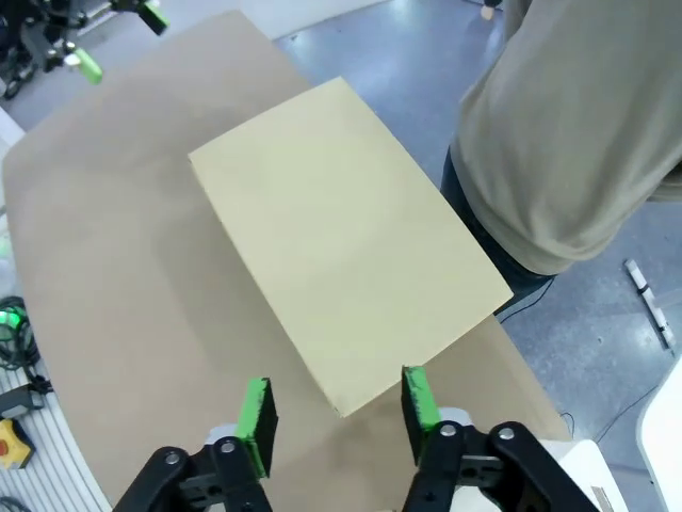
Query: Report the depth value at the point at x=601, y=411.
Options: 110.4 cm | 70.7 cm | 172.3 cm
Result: 110.4 cm
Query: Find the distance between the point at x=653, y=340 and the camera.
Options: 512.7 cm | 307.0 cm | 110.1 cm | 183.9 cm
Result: 110.1 cm
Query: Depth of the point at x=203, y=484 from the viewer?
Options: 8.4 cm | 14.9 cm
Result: 8.4 cm
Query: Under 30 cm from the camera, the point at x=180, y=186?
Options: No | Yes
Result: No
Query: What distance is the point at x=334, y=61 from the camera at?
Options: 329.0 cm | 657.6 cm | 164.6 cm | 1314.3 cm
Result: 164.6 cm
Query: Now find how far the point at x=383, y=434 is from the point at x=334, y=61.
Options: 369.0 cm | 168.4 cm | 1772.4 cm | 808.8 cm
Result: 168.4 cm
